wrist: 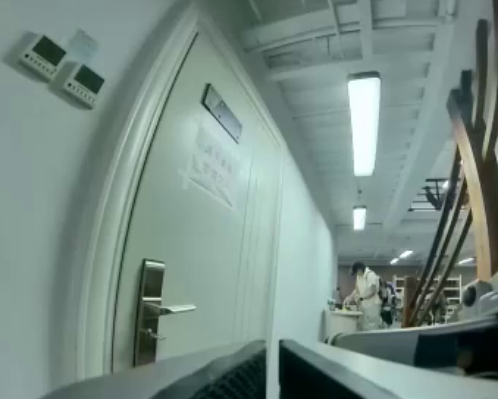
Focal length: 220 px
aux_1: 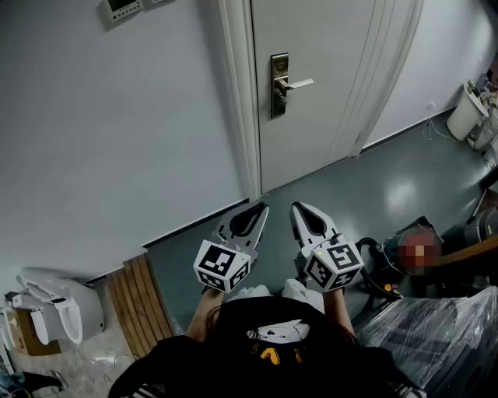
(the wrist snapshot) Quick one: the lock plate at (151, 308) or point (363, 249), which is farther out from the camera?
point (363, 249)
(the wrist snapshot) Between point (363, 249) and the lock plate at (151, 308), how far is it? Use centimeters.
431.8 centimeters
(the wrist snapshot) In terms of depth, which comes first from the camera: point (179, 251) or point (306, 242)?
point (179, 251)
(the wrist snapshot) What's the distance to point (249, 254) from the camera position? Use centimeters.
104.8 centimeters
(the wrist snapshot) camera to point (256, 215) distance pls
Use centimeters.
114.8 centimeters
